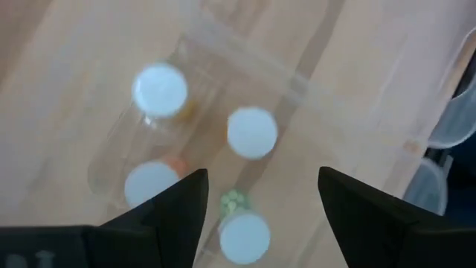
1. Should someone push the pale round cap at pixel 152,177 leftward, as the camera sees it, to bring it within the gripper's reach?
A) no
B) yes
A
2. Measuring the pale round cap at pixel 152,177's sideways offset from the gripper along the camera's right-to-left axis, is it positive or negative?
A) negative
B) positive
B
